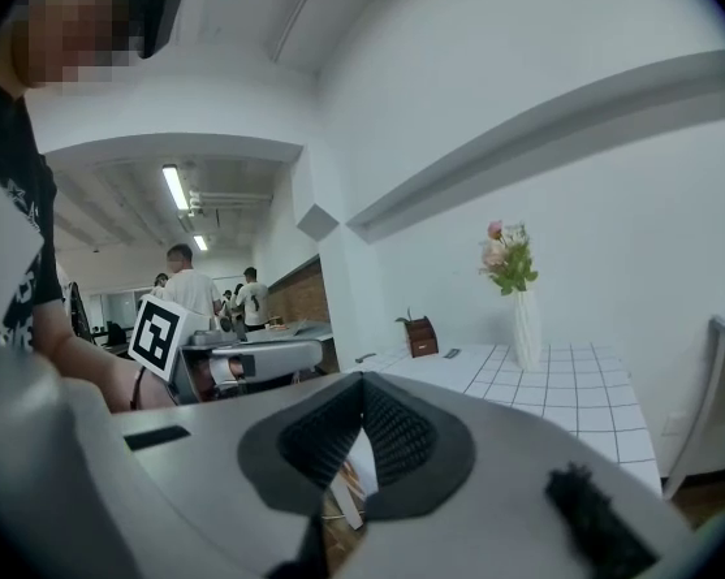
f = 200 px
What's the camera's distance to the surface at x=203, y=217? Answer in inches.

116.9

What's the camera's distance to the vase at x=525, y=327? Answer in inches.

16.1

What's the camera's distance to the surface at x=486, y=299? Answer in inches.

29.3

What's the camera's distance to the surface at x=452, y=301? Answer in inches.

34.6

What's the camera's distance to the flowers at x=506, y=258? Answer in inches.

16.4

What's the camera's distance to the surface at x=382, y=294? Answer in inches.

50.4

